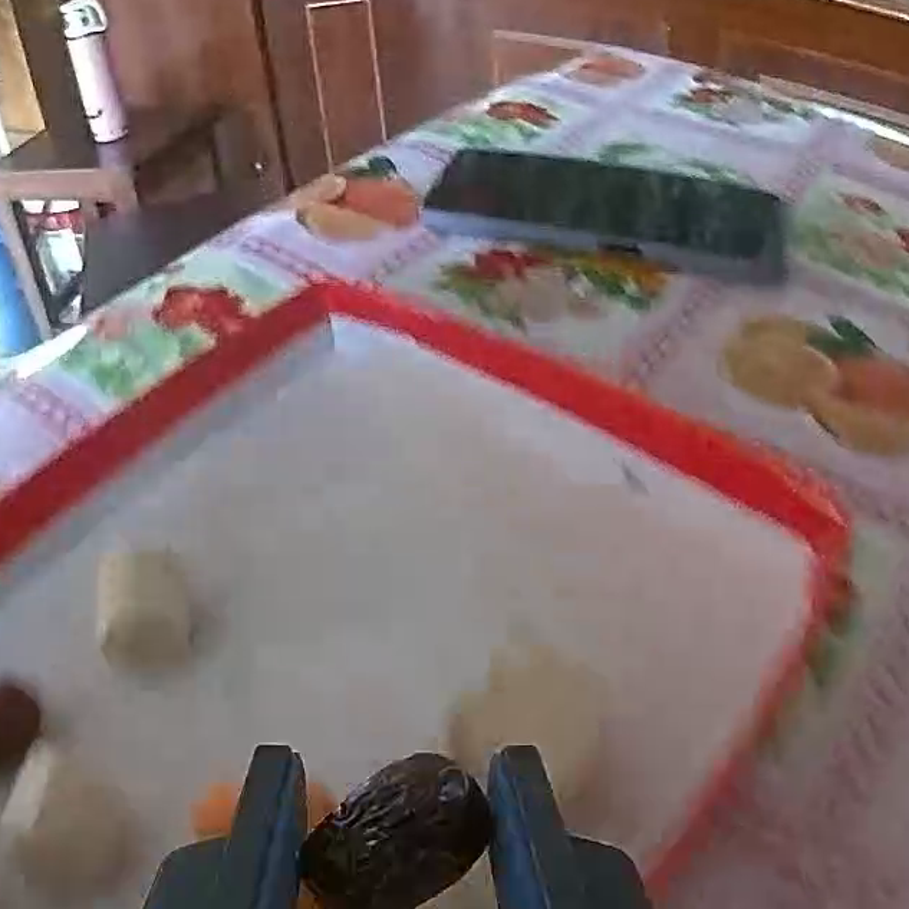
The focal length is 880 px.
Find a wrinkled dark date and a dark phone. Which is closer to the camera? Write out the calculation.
Wrinkled dark date: at (397, 839), depth ≈ 10.9 cm
Dark phone: at (609, 207), depth ≈ 36.5 cm
Comparison: 10.9 < 36.5
Closer to the camera: wrinkled dark date
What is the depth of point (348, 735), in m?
0.213
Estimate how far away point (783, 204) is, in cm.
36.0
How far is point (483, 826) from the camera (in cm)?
11.2
